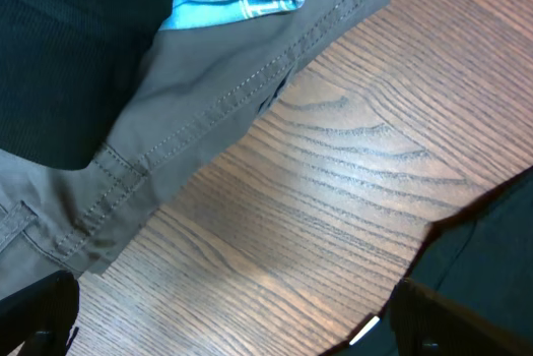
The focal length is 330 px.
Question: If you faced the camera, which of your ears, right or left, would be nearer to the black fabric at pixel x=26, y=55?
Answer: Right.

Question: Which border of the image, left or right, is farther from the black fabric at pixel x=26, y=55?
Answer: Right.

